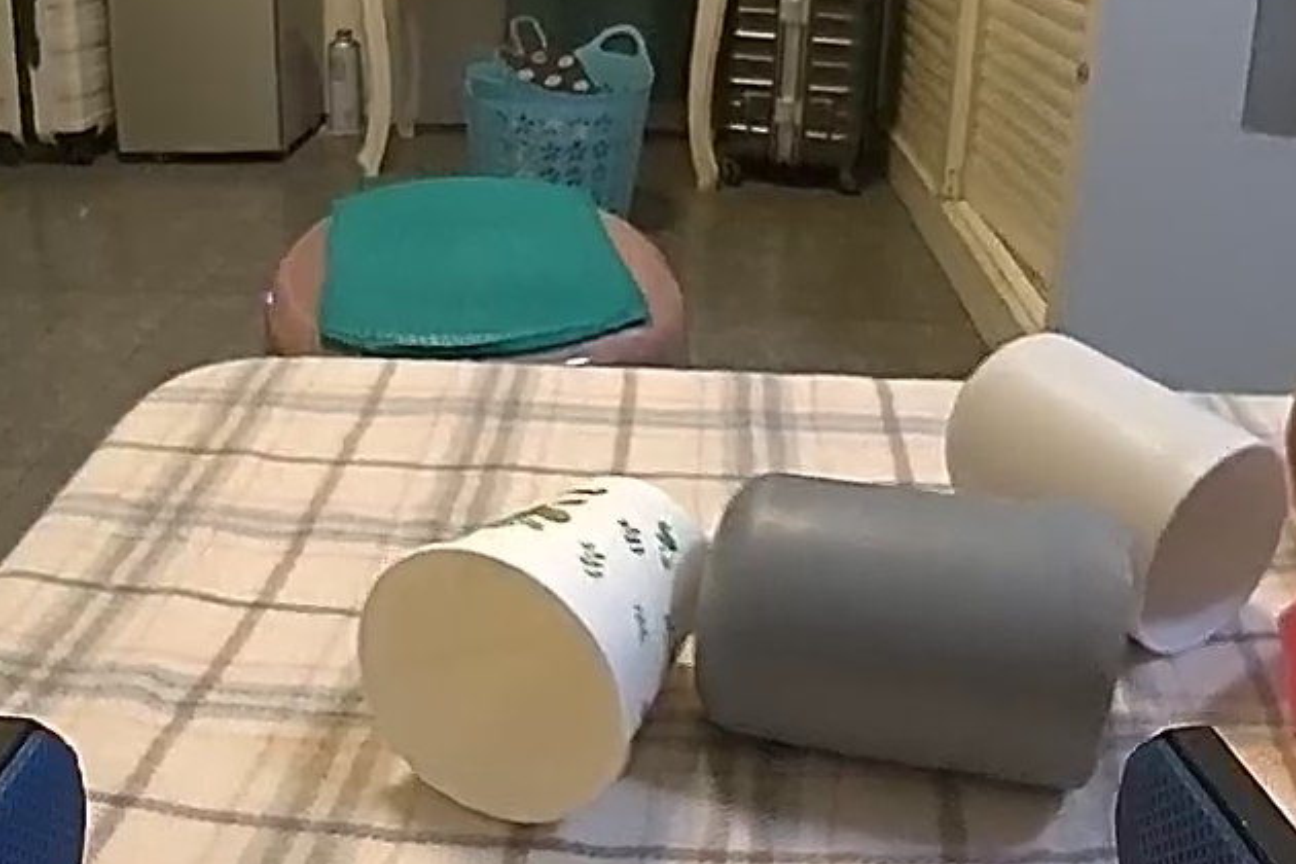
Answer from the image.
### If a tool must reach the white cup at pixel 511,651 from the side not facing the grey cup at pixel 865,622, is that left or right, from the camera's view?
left

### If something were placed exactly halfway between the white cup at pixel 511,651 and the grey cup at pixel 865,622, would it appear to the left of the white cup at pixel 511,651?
no

